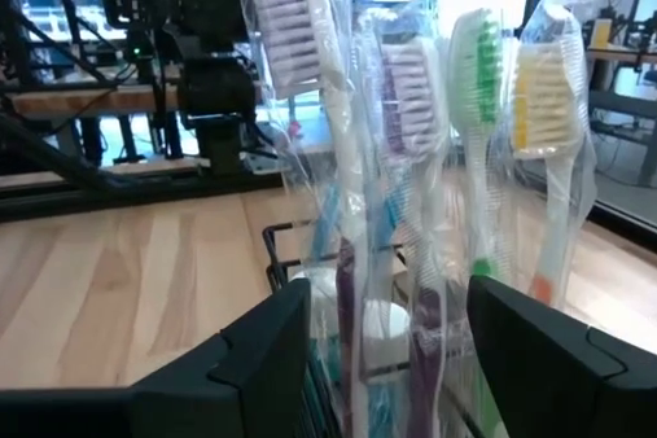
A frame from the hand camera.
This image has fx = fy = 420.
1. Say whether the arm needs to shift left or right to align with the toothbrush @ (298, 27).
left
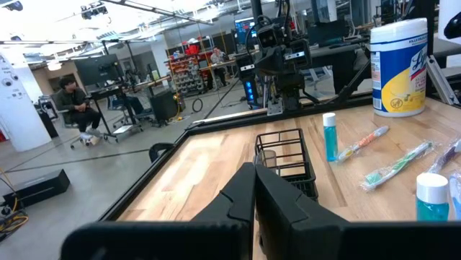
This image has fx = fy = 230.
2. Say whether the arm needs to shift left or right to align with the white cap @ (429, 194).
right
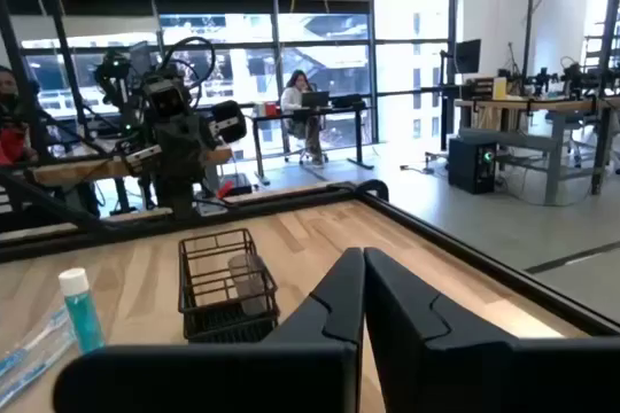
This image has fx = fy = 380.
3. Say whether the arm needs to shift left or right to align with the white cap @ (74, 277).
left
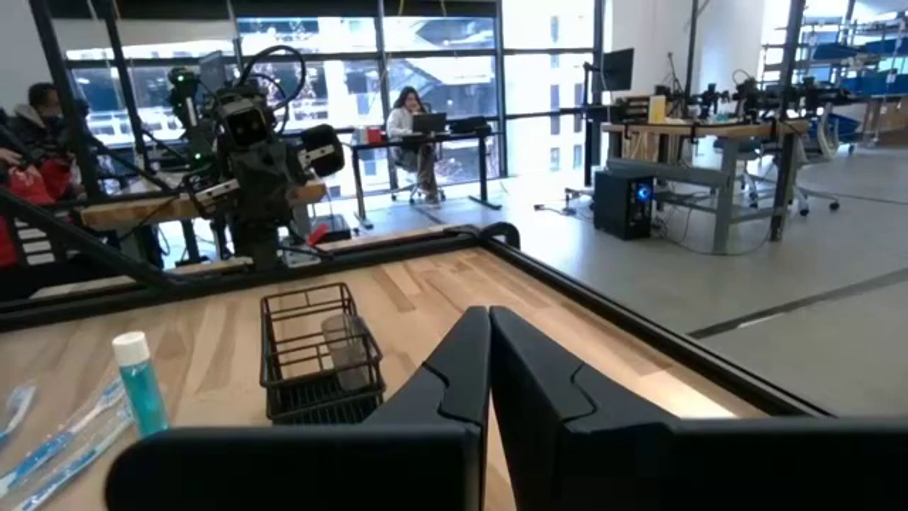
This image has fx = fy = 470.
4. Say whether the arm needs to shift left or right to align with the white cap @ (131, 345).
left
